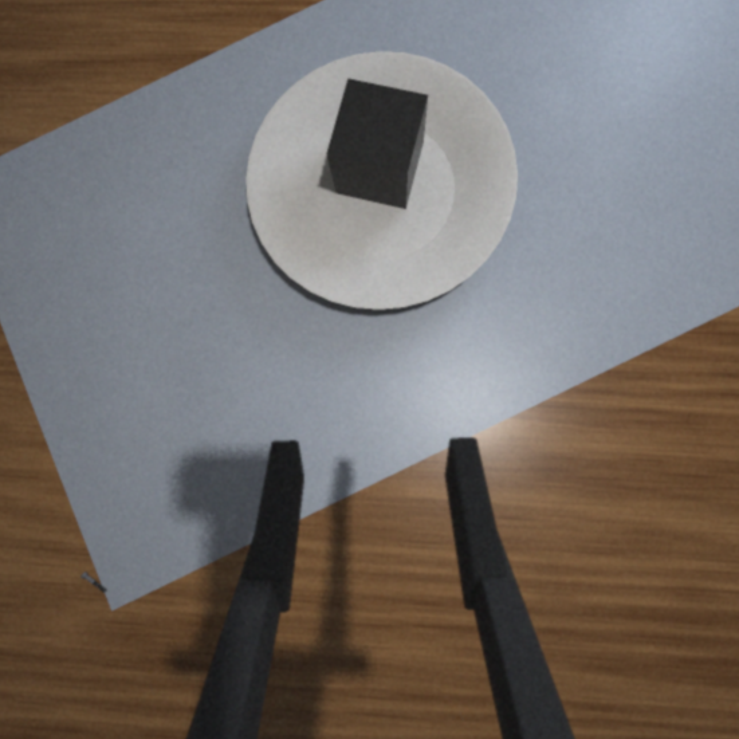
Query: What's the distance from my viewpoint to the block at (377,142)? Use a full sentence.
Result: The estimated depth of the block at (377,142) from the camera is 12.6 in.
Query: The plate at (372,234) is how far from the camera? Use a full sentence.
Result: The distance between the lens and the plate at (372,234) is 14.6 in.
Query: Let me know whether the bolt at (93,581) is farther from the camera than 30 in. Return a boolean.
Result: false
Query: Say the depth of the surface at (302,433). Use a full sentence.
Result: The camera depth at the surface at (302,433) is 14.1 in.
Query: depth of the surface at (698,75)
Use a full sentence.
Result: Relative to the camera, the surface at (698,75) sits at a depth of 14.8 in.
Query: Determine whether the surface at (581,203) is located at a distance greater than 9 in from the camera. Return a boolean.
Result: true
Query: How far from the camera would you say the surface at (529,419) is? Use a full sentence.
Result: From the lens, the surface at (529,419) is about 13.9 in away.
